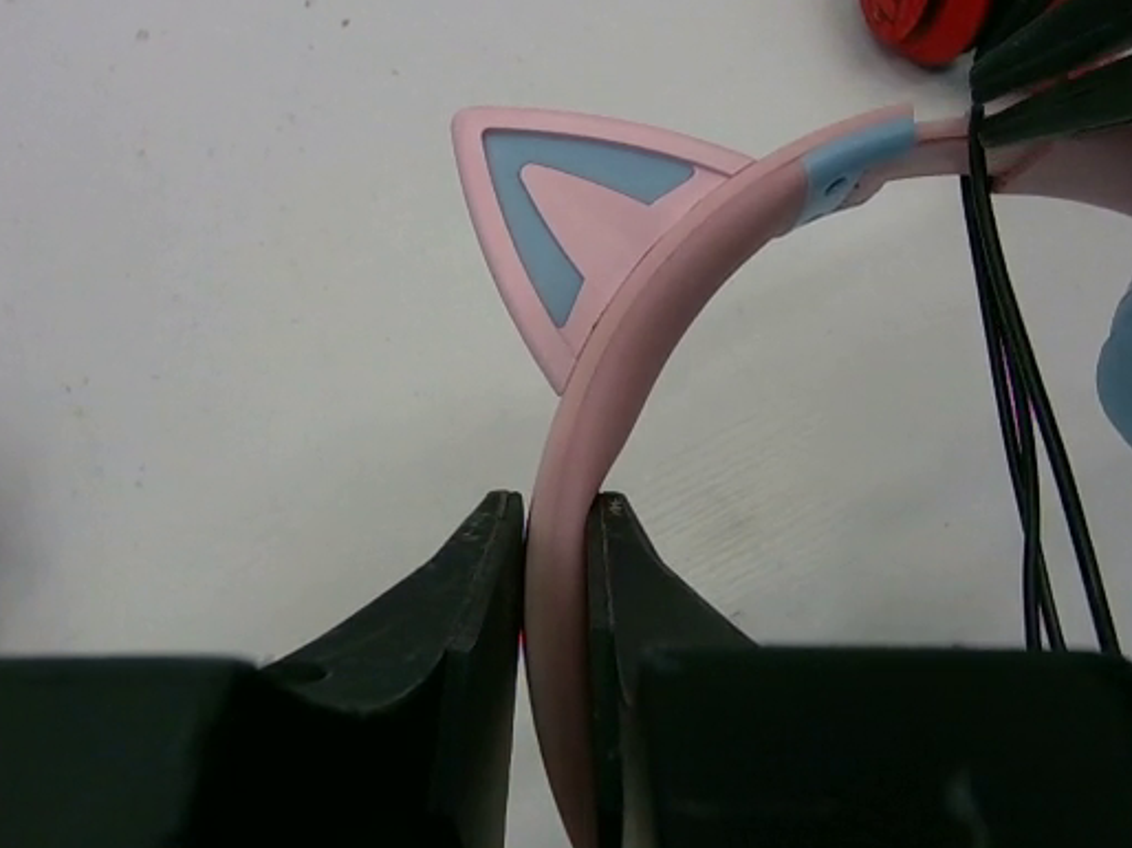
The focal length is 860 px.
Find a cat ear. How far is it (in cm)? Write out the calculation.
Position in the image: (571, 194)
Endpoints: (459, 115), (638, 263)
Size in the image = √((638 − 459)² + (263 − 115)²) = 232 px
Actual size ≈ 4.0 cm
Distance from the camera = focal length × actual size ÷ size in the image = 860 × 4.0 ÷ 232 = 14.8 cm
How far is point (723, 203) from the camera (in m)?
0.143
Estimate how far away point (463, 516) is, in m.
0.349
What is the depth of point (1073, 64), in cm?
12.6
